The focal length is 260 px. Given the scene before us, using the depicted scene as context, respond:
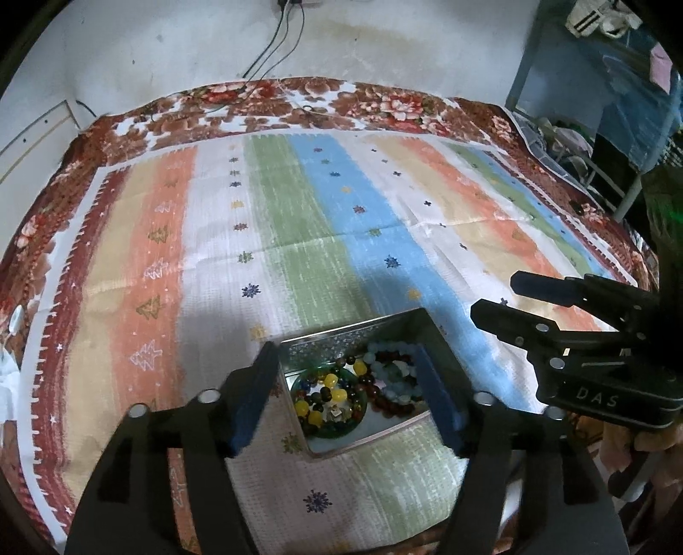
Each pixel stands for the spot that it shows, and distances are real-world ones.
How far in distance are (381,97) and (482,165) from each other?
0.45 m

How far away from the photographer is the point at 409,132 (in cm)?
76.3

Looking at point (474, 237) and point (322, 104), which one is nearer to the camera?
point (474, 237)

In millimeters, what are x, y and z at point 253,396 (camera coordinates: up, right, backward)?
(-41, -33, -83)

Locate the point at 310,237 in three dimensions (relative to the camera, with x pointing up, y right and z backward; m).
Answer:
(0.064, -0.051, -0.368)

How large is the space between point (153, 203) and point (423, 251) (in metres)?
0.48

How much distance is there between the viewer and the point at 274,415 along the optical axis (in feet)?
0.70

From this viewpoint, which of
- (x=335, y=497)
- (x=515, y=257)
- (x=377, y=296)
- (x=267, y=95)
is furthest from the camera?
(x=267, y=95)

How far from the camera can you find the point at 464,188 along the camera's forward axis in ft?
1.83

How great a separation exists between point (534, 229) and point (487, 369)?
0.45 meters

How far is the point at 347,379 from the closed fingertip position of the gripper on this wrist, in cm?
12.7

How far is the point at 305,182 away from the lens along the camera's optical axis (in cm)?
45.7

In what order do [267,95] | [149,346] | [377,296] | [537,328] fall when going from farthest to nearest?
1. [267,95]
2. [377,296]
3. [149,346]
4. [537,328]

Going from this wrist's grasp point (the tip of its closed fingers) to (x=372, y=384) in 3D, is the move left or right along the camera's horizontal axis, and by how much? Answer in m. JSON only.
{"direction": "right", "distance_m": 0.027}

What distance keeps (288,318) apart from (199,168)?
1.324ft

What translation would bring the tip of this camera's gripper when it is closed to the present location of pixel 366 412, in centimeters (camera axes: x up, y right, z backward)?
(-9.0, 1.9, -9.8)

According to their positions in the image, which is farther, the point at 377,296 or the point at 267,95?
the point at 267,95

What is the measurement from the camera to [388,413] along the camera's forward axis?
0.758 ft

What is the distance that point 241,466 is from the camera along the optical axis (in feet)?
0.56

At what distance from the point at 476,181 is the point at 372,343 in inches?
22.75

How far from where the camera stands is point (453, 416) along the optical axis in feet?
0.22

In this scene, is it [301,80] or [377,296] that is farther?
[301,80]

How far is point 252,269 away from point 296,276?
0.189ft

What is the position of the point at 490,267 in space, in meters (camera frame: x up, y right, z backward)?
(0.023, 0.240, -0.389)

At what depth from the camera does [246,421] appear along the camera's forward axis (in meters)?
0.07

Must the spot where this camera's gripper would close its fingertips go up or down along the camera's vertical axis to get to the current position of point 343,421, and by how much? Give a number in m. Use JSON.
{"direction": "down", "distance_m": 0.092}

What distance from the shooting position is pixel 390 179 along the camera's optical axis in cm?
51.0
